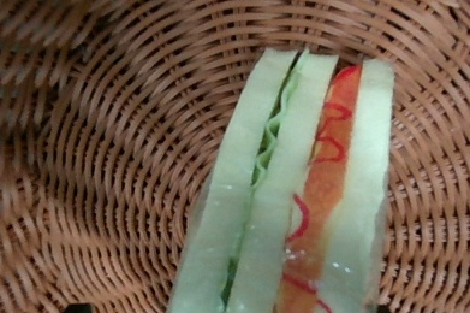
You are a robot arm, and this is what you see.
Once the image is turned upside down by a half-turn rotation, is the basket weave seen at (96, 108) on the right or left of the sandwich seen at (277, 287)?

Right

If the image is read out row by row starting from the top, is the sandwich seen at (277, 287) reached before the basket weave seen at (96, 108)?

No

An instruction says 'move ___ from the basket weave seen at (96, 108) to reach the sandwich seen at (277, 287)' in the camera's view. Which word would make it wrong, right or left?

Left

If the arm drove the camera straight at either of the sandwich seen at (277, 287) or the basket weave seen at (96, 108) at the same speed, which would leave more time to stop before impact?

The basket weave

